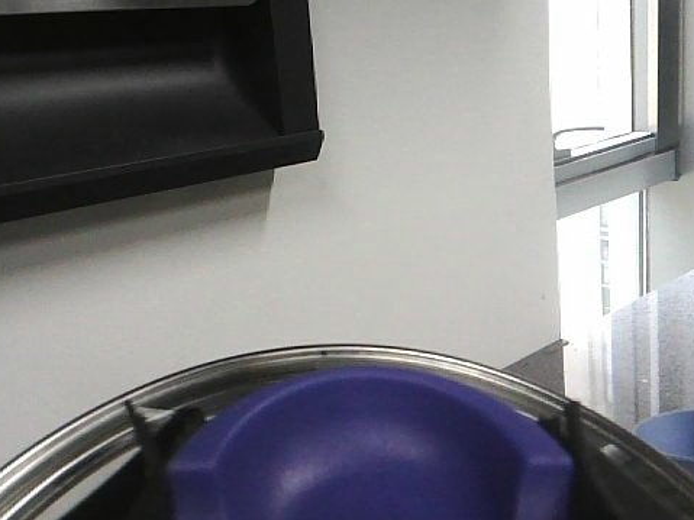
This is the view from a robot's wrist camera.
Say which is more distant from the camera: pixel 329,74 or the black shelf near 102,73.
Pixel 329,74.
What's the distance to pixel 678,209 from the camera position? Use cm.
171.0 cm.
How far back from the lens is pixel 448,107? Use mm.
723 mm.
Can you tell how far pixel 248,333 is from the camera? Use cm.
62.2 cm.
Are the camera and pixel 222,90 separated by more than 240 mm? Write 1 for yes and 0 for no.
1
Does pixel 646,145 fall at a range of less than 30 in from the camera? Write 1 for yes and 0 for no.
0
